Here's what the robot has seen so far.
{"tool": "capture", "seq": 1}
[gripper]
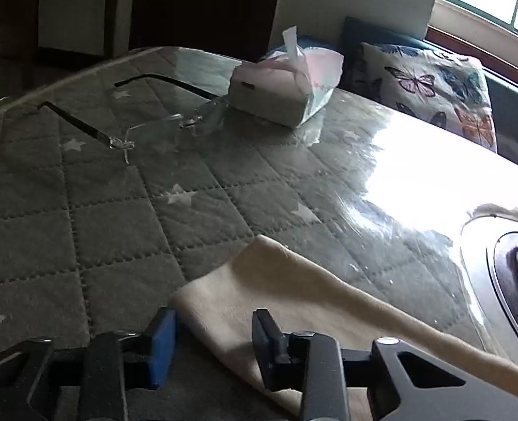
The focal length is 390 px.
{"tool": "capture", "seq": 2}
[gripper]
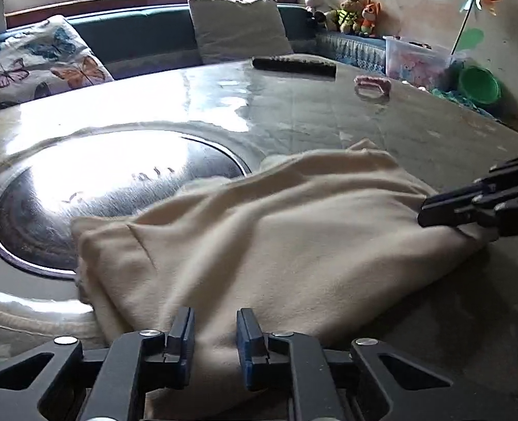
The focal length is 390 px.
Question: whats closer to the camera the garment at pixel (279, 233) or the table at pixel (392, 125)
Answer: the garment

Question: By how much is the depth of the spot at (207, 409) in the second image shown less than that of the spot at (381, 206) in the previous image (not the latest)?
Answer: 17.2 cm

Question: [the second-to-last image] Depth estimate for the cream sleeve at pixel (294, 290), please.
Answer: 20.4 cm

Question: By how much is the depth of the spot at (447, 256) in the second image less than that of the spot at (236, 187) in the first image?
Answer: 6.0 cm

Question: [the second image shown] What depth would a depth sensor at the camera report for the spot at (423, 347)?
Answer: 19.2 cm

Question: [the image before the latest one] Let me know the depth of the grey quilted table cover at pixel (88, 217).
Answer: 22.3 cm

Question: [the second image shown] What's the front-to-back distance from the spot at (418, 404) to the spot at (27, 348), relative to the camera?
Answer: 10.1 cm

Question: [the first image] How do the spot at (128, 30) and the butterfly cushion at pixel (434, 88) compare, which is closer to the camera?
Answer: the butterfly cushion at pixel (434, 88)

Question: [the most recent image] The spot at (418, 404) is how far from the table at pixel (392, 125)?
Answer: 47.6 cm

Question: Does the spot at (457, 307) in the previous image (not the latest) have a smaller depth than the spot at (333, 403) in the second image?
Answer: no

